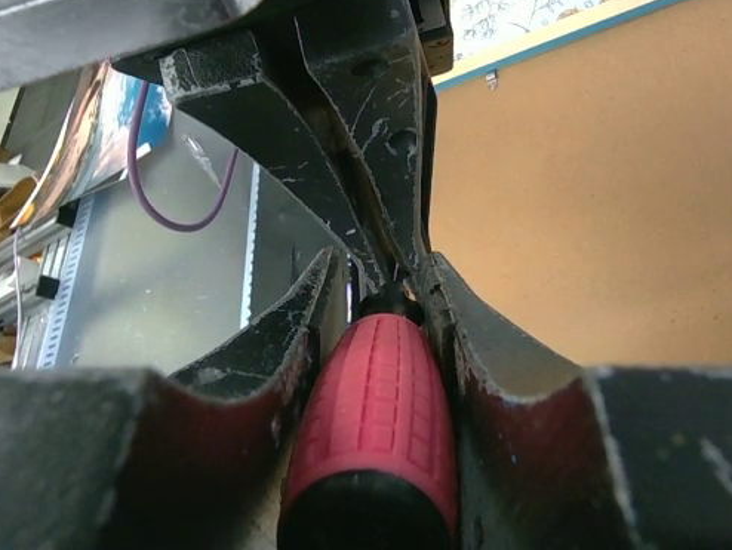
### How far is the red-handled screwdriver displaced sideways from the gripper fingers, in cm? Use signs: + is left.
+0.1

